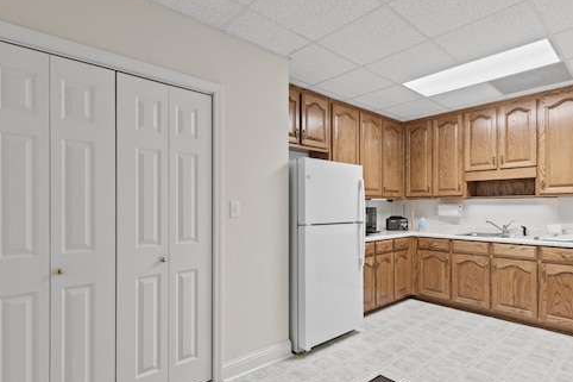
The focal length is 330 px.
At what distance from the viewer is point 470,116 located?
4.09m

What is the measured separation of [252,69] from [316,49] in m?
0.54

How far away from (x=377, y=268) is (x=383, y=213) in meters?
1.30

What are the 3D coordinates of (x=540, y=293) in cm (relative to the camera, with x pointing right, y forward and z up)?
(254, 321, -102)

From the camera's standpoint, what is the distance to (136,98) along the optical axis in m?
2.05

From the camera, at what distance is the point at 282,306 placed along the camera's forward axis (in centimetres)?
273

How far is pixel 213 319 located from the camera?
2.31m

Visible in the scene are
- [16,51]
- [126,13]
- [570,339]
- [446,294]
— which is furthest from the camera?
[446,294]

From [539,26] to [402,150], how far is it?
99.8 inches

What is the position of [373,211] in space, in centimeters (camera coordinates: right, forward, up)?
(119, 445, -28)

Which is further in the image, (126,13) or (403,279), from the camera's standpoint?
(403,279)

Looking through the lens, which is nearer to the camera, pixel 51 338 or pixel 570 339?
pixel 51 338

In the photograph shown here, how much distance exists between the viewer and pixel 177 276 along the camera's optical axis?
2189 mm

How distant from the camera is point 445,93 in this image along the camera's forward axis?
141 inches

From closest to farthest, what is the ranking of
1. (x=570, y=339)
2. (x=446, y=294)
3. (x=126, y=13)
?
1. (x=126, y=13)
2. (x=570, y=339)
3. (x=446, y=294)

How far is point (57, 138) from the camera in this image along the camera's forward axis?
1.78 m

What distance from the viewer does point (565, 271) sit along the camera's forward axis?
3.07m

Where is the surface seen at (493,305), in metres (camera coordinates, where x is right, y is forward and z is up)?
(2.28, 3.53, -1.25)

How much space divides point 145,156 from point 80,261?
69 centimetres

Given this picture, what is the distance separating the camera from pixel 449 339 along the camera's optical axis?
295 centimetres

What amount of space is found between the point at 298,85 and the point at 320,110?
1.26ft

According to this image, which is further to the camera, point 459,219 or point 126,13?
point 459,219

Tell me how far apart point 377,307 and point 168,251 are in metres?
2.64
